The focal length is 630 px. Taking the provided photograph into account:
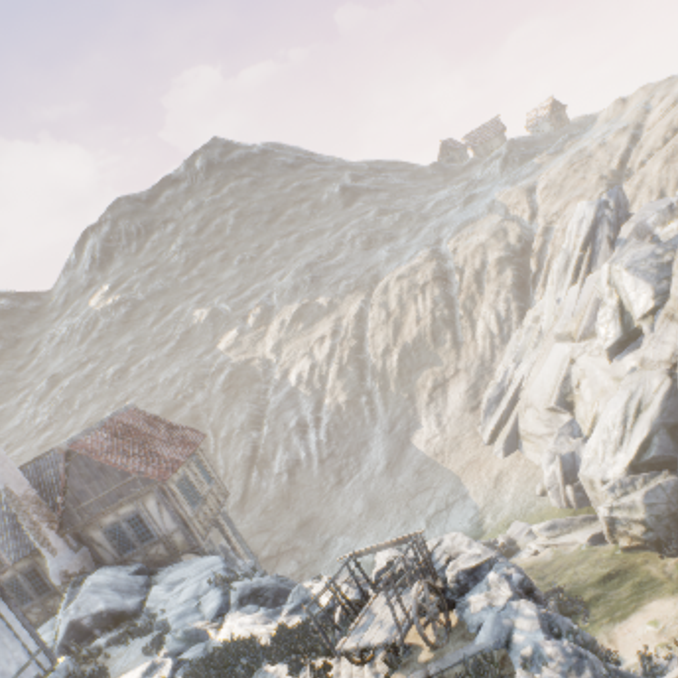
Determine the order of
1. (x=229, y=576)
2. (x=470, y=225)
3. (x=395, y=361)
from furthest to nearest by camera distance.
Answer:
(x=470, y=225), (x=395, y=361), (x=229, y=576)

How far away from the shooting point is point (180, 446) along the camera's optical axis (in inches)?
1115

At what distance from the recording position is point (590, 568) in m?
23.8

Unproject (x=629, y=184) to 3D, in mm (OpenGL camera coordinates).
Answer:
(22478, 11530, -49351)

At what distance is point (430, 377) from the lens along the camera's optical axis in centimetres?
5084

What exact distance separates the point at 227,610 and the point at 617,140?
58.9 m

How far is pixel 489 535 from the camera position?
1288 inches

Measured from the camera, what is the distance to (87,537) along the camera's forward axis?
2452 cm

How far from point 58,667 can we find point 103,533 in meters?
8.11

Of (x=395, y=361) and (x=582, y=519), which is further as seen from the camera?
(x=395, y=361)

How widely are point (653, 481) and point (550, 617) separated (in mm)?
17579

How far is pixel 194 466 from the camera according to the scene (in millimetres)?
28552

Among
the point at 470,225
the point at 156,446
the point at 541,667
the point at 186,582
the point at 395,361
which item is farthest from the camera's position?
the point at 470,225

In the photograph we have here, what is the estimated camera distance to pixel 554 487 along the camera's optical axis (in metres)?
31.9

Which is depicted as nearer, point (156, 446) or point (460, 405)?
point (156, 446)

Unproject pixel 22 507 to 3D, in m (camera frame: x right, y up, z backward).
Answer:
(-11.82, -6.48, -23.87)

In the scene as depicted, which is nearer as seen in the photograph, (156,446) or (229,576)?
(229,576)

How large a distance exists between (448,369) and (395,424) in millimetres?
6235

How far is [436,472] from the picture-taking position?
41950 millimetres

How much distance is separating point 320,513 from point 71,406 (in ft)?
156

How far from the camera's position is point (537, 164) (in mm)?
76456

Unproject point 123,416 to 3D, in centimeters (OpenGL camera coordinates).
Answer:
(-975, -376, -2928)

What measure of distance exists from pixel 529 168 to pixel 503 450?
4852 cm
